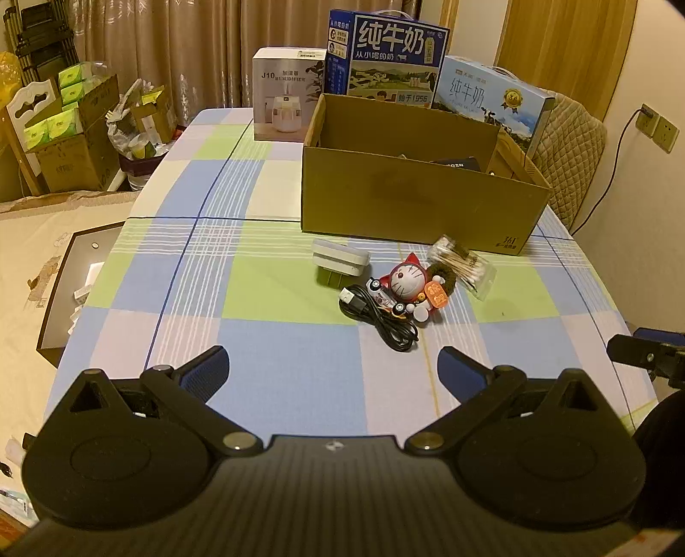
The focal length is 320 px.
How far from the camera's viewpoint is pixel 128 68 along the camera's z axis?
116.7cm

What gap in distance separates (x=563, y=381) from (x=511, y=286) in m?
0.37

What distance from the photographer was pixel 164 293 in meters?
0.34

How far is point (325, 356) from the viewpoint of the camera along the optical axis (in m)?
0.31

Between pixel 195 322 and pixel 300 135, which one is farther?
pixel 300 135

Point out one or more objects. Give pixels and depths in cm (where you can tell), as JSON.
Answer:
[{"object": "box", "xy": [411, 206], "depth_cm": 38.5}, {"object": "white case", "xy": [341, 258], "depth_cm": 33.4}, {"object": "cat toy", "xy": [409, 283], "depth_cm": 33.4}, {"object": "table", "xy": [274, 377], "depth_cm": 28.7}, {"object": "black cable", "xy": [381, 317]}, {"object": "dark ring", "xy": [443, 274]}]

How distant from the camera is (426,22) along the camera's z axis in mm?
1038

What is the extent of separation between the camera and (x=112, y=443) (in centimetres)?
4.9

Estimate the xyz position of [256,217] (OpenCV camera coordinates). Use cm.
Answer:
(-11.1, -7.7, 44.3)

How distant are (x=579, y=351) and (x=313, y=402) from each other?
1.146 ft

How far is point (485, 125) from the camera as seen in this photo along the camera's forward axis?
483mm

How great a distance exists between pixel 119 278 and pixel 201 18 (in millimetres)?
1477

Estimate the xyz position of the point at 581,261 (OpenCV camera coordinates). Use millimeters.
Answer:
(447, -18, 451)

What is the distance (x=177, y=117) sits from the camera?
1.45 m

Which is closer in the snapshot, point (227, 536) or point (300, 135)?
point (227, 536)

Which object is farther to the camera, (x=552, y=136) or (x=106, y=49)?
(x=106, y=49)

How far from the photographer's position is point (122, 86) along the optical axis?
1230 mm

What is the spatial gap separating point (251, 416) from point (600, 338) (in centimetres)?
46.9
